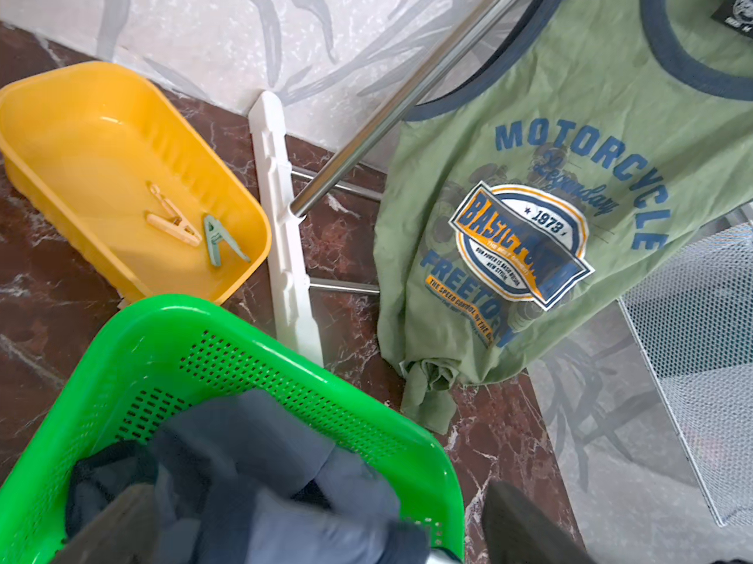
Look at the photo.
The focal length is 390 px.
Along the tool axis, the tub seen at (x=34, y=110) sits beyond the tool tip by 0.322m.
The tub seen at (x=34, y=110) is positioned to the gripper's left.
